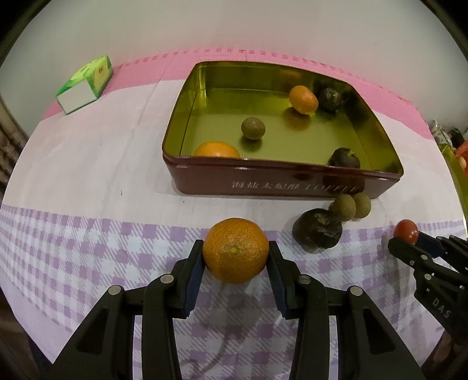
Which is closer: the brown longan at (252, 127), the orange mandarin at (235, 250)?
Looks like the orange mandarin.
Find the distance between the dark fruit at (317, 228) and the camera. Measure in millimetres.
Looks like 123 mm.
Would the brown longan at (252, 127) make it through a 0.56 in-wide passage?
Nope
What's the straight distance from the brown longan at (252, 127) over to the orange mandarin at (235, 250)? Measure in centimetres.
I get 12.6 cm.
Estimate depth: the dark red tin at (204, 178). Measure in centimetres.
I'd estimate 13.5 cm.
